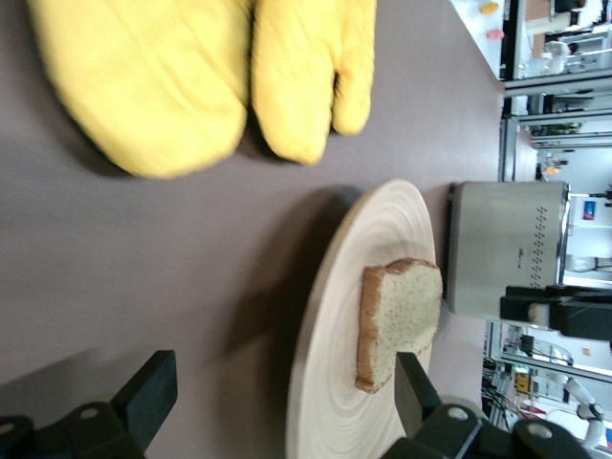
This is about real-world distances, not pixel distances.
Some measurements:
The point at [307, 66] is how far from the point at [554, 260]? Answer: They're about 55.1 centimeters apart.
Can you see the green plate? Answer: No.
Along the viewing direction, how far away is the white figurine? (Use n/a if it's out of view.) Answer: n/a
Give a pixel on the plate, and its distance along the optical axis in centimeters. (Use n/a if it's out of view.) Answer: [330, 336], 22.2 centimeters
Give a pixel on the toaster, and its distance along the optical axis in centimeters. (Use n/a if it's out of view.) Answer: [497, 248], 60.8 centimeters
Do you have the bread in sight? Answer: Yes.
